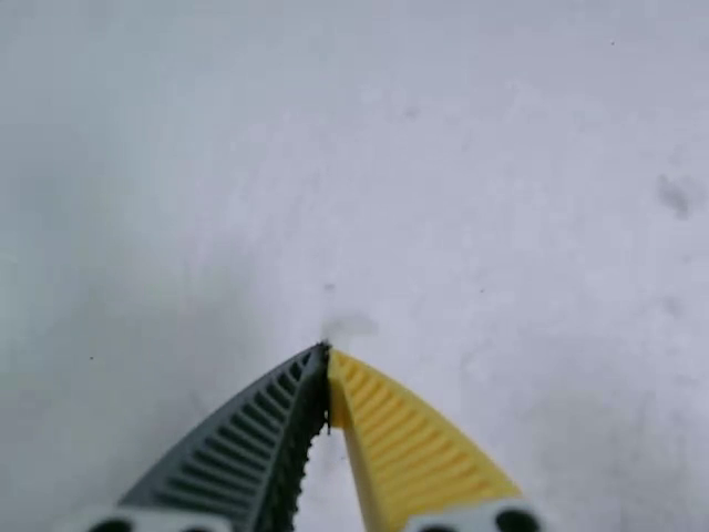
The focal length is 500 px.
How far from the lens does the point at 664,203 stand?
209 millimetres

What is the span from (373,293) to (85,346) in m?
0.11

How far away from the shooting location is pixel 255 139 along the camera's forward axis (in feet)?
0.71

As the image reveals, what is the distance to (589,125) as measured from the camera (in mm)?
222

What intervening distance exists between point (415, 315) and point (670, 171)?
130 mm

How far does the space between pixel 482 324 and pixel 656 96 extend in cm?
14.0

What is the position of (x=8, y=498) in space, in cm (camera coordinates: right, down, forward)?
(-11.3, 7.4, 16.1)

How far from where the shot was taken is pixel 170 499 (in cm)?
8.2

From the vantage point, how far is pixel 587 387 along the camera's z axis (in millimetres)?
180

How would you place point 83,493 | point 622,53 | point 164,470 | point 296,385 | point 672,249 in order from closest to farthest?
1. point 164,470
2. point 296,385
3. point 83,493
4. point 672,249
5. point 622,53

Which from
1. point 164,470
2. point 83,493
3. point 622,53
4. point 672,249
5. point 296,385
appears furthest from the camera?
point 622,53

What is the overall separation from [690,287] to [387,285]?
0.388 feet

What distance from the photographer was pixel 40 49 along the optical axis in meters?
0.23

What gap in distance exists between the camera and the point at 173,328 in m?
0.18

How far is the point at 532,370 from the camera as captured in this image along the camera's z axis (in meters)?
0.18

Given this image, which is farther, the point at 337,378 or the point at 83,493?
the point at 83,493

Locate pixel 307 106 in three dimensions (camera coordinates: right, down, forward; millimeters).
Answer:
(-21, -72, 223)

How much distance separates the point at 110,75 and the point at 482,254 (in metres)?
0.18

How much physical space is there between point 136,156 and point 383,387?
0.509 feet

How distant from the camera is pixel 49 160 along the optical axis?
0.685 feet

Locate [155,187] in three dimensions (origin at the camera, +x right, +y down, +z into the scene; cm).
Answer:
(-8.1, -3.3, 20.5)

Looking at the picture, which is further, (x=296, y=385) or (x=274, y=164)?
(x=274, y=164)

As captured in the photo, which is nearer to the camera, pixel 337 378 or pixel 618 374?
pixel 337 378
